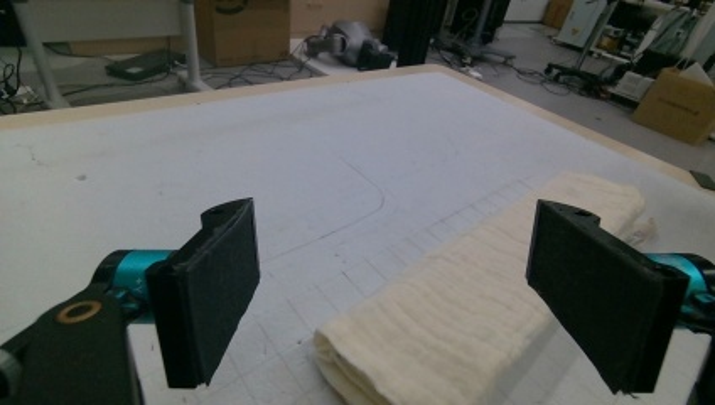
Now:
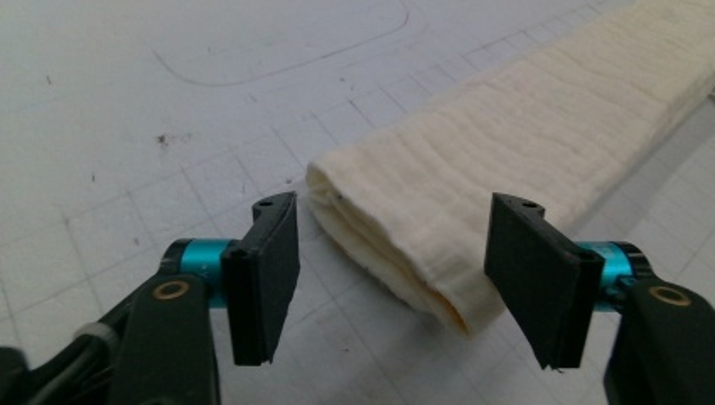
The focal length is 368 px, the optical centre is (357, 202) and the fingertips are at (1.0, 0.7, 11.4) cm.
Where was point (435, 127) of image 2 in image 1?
[406, 296]
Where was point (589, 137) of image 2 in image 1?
[518, 296]
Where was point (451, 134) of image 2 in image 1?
[417, 300]
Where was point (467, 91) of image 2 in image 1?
[429, 264]
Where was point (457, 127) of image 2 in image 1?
[422, 294]
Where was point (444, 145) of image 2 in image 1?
[413, 310]
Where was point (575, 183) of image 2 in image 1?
[510, 333]
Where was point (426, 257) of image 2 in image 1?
[402, 399]
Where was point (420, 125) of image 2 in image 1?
[395, 295]
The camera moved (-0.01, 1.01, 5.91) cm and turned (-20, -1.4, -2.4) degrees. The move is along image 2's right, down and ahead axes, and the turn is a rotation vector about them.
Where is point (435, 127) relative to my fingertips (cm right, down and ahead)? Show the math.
Match in image 1: (406, 296)
Lens distortion: small
Corrected for the turn = (406, 296) rotated by (20, 1.4, 2.4) degrees = (413, 168)
Disparity in y = 168 - 127 = 41 px
Pixels from centre = 168 - 202 = -34 px
Depth = (focal length × move down - pixels from centre × move ahead) / disparity = (368 × 1.01 - (-34) × 5.91) / 41 = (371.68 - (-200.94)) / 41 = 572.62 / 41 = 14.0 cm
Right of the camera = (x - centre x) × depth / focal length = (435 - 357) × 14.0 / 368 = 3.0 cm
Down from the camera = (y - centre y) × depth / focal length = (127 - 202) × 14.0 / 368 = -2.9 cm
From the fingertips = (right, down, depth) - fingertips = (3.0, -2.9, 14.0) - (1.0, 0.7, 11.4) = (2.0, -3.6, 2.6) cm
Between the fingers? no
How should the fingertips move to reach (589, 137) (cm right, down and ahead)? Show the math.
Match in image 1: (518, 296)
Lens distortion: small
Corrected for the turn = (518, 296) rotated by (20, 1.4, 2.4) degrees = (523, 172)
Disparity in x = 523 - 589 = -66 px
Pixels from centre = 523 - 357 = 166 px
Depth = (focal length × move right - pixels from centre × move ahead) / disparity = (368 × (-0.01) - 166 × 5.91) / (-66) = (-3.68 - 981.06) / (-66) = -984.74 / (-66) = 14.9 cm
Right of the camera = (x - centre x) × depth / focal length = (589 - 357) × 14.9 / 368 = 9.4 cm
Down from the camera = (y - centre y) × depth / focal length = (137 - 202) × 14.9 / 368 = -2.6 cm
From the fingertips = (right, down, depth) - fingertips = (9.4, -2.6, 14.9) - (1.0, 0.7, 11.4) = (8.4, -3.3, 3.5) cm
Between the fingers? no
